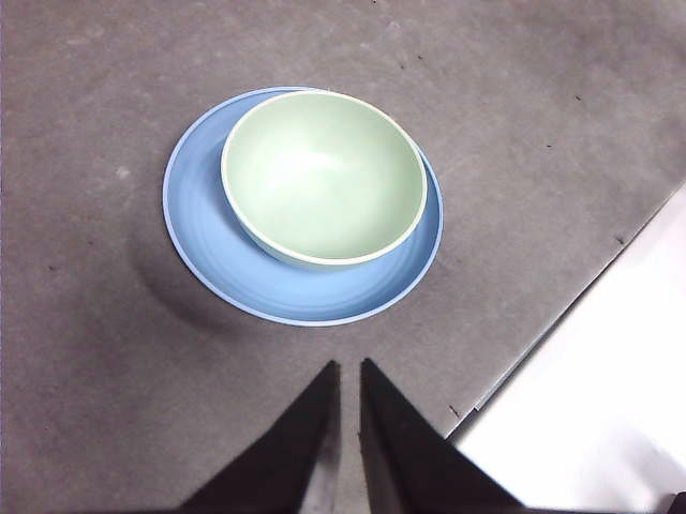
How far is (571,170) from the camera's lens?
17.47 inches

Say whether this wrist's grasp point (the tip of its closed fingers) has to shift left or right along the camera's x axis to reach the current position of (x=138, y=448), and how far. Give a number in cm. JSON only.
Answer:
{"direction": "left", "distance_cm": 12.3}

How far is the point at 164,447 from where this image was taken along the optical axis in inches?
11.22

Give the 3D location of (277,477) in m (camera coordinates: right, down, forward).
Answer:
(-0.011, 0.033, 0.073)

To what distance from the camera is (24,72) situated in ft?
1.25

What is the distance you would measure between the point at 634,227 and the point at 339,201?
10.30 inches

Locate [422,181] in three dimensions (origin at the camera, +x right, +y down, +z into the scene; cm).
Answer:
(5.1, -5.5, 34.8)

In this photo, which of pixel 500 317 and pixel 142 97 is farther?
pixel 142 97

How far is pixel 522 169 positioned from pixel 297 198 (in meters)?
0.20

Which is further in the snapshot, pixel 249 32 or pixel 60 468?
pixel 249 32

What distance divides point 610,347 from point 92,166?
1.338 ft

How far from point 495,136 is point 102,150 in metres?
0.33

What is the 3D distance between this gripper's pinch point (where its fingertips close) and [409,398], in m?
0.21

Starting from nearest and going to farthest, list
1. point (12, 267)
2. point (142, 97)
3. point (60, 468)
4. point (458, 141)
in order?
point (60, 468) < point (12, 267) < point (142, 97) < point (458, 141)

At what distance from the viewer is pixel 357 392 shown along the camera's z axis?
320 millimetres

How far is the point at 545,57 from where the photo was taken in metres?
0.51

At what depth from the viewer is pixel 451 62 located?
47.7cm

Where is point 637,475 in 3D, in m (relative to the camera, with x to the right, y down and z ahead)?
(0.194, 0.148, 0.330)

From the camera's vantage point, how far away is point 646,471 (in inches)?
13.12

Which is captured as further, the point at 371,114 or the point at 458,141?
the point at 458,141

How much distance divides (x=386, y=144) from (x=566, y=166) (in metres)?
0.19

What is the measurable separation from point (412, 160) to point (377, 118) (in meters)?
0.04

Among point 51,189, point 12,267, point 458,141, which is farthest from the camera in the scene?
point 458,141

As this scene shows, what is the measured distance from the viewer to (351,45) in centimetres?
46.1

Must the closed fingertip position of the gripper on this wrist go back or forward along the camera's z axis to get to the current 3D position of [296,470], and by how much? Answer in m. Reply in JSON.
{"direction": "back", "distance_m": 0.048}

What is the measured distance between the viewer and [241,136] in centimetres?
34.0

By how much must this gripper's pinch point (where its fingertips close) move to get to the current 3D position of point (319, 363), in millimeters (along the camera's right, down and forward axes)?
(-22, 41, 201)
